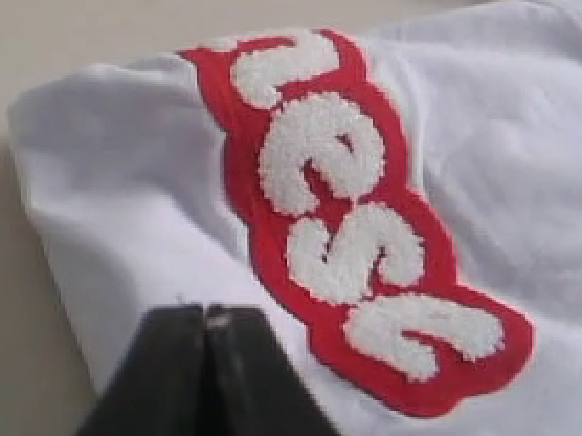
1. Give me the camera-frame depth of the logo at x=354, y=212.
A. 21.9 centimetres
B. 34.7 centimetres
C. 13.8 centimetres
B.
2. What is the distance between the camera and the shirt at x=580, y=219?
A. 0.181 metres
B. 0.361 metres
B.
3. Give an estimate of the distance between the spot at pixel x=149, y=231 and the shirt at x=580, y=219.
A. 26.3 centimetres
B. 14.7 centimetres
B.
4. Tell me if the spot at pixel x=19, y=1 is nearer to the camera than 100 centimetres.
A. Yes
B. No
A.
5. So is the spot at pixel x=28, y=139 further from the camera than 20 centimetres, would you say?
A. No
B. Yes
B.
